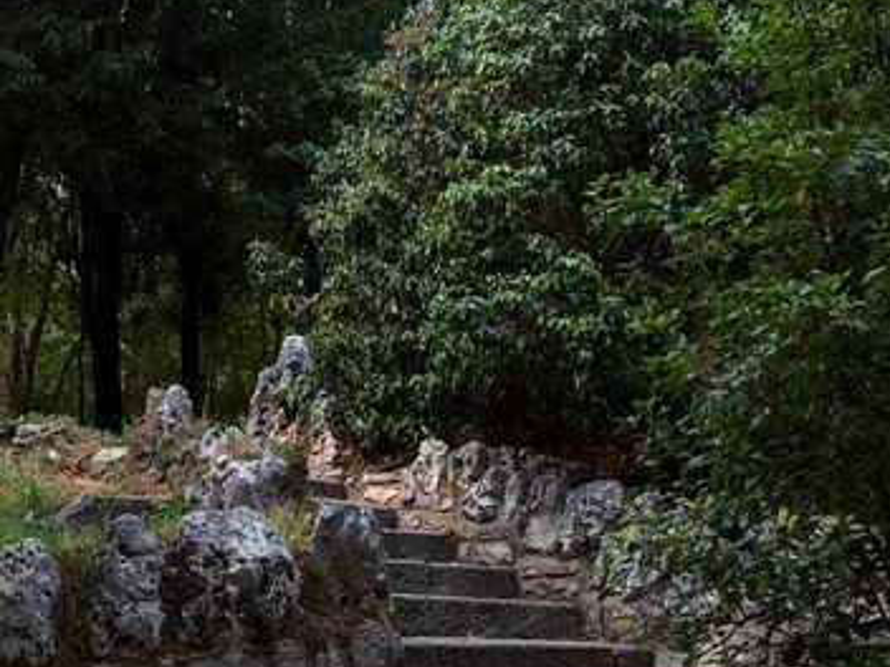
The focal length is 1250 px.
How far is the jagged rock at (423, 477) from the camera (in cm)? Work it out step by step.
Endpoints: (427, 438), (427, 508)
Actual size ≈ 40.9 cm
Size in the image = 508 - 438 = 70 px
Distance = focal length * actual size / size in the image = 1250 * 40.9 / 70 = 730.4 cm
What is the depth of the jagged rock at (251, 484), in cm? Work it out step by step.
Endpoints: (220, 484), (289, 484)
Actual size ≈ 31.0 cm
Size in the image = 289 - 220 = 69 px
Distance = focal length * actual size / size in the image = 1250 * 31.0 / 69 = 561.6 cm
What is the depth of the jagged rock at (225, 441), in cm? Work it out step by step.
Endpoints: (198, 443), (246, 443)
Actual size ≈ 29.8 cm
Size in the image = 246 - 198 = 48 px
Distance = focal length * actual size / size in the image = 1250 * 29.8 / 48 = 776.0 cm
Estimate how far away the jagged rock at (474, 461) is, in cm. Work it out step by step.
Endpoints: (470, 440), (470, 486)
Actual size ≈ 26.0 cm
Size in the image = 486 - 440 = 46 px
Distance = focal length * actual size / size in the image = 1250 * 26.0 / 46 = 706.5 cm
